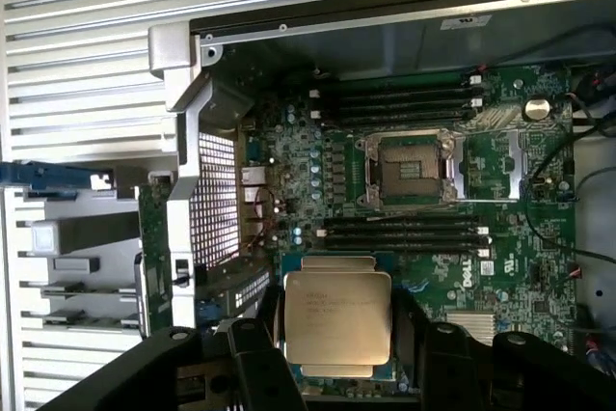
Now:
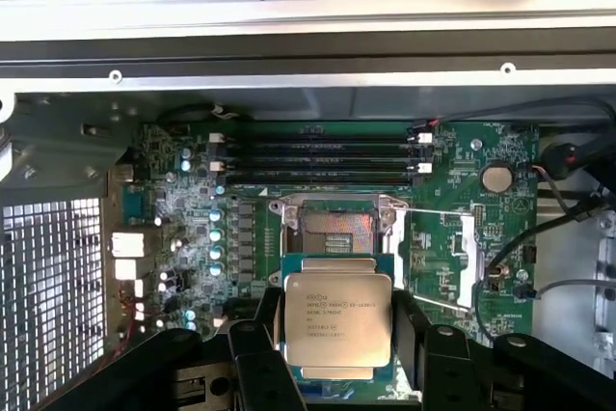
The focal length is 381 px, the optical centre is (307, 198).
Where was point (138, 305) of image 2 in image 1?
[259, 224]
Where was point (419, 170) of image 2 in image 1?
[472, 105]
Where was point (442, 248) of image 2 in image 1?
[495, 168]
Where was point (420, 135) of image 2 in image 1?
[471, 78]
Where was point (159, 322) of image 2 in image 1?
[274, 237]
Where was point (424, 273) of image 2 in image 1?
[481, 189]
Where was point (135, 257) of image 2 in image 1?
[259, 184]
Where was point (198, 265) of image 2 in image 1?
[301, 194]
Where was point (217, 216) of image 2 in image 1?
[316, 154]
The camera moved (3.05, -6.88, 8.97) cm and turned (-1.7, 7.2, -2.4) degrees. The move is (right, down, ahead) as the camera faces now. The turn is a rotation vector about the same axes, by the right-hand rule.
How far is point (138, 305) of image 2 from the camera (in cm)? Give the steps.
Same point in image 1: (259, 224)
Lens distortion: small
With the camera's turn undone = (259, 224) rotated by (1.7, -7.2, 2.4) degrees = (209, 210)
Parallax in y = 210 - 305 = -95 px
Pixels from centre = 210 - 198 = 12 px
Depth = (focal length * move down - pixels from centre * move ahead) / parallax = (381 * (-6.88) - 12 * 8.97) / (-95) = (-2621.28 - 107.64) / (-95) = -2728.92 / (-95) = 28.7 cm
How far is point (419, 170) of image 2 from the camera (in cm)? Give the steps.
Same point in image 1: (472, 105)
Lens distortion: small
With the camera's turn undone = (472, 105) rotated by (1.7, -7.2, 2.4) degrees = (423, 103)
Parallax in y = 103 - 170 = -67 px
Pixels from centre = 103 - 198 = -95 px
Depth = (focal length * move down - pixels from centre * move ahead) / parallax = (381 * (-6.88) - (-95) * 8.97) / (-67) = (-2621.28 - (-852.15)) / (-67) = -1769.13 / (-67) = 26.4 cm
